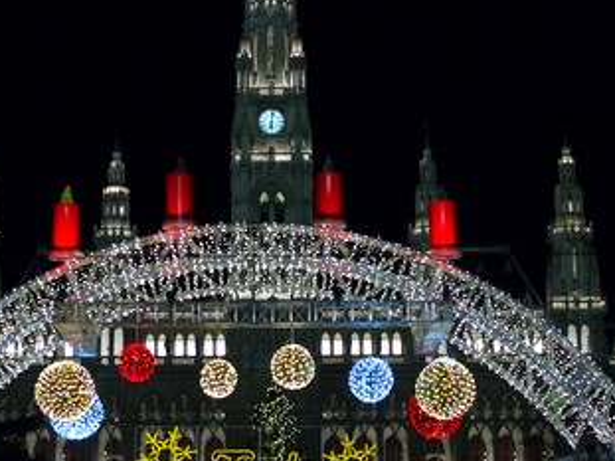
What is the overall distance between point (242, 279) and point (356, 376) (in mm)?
3363

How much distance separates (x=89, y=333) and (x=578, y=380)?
27.7 ft

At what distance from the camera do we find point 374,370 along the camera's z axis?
30.8m

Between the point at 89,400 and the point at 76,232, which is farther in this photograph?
the point at 76,232

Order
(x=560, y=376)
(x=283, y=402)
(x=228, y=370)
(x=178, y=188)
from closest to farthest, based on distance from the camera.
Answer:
(x=560, y=376) → (x=228, y=370) → (x=178, y=188) → (x=283, y=402)

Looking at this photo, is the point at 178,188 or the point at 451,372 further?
the point at 178,188

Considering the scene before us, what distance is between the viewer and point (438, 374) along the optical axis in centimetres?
2738

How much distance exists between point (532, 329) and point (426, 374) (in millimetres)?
2090

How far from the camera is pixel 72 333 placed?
27156 millimetres

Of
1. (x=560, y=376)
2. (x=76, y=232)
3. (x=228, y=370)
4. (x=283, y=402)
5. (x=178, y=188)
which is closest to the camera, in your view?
(x=560, y=376)

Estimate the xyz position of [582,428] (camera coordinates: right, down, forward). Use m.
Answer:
(4.35, 3.13, 24.99)

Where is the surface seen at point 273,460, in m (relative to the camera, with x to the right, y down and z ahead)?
(-1.33, 9.05, 61.78)

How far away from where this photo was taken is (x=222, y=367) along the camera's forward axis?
31642mm

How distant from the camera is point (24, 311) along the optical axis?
26.5m

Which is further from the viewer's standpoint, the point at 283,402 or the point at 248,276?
the point at 283,402

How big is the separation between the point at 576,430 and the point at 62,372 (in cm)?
890

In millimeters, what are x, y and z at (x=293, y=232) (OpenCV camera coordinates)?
(-236, 34, 26619)

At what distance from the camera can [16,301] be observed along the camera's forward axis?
1045 inches

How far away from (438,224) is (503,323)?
59.9 ft

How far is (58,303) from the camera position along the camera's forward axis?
26.6 metres

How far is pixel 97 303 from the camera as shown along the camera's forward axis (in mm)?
27201

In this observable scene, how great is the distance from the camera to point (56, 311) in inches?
1044

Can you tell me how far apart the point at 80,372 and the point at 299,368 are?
4522 millimetres
